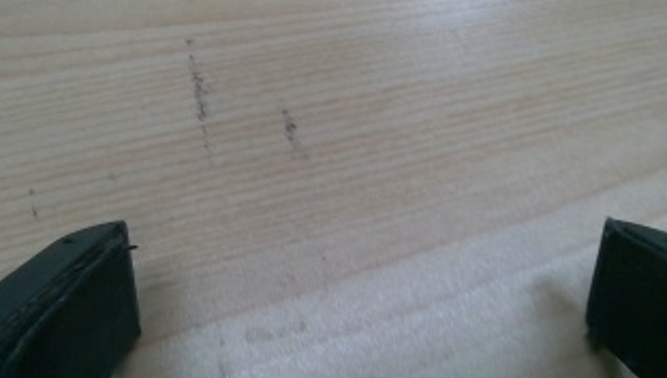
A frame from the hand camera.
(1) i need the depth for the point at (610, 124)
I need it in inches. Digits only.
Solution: 4.8
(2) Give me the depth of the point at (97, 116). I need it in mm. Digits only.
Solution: 120
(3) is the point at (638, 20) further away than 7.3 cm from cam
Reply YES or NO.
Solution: YES.
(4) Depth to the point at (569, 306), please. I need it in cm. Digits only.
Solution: 9.8
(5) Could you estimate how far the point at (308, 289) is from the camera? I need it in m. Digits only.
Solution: 0.099
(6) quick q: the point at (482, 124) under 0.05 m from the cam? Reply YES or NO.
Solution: NO.
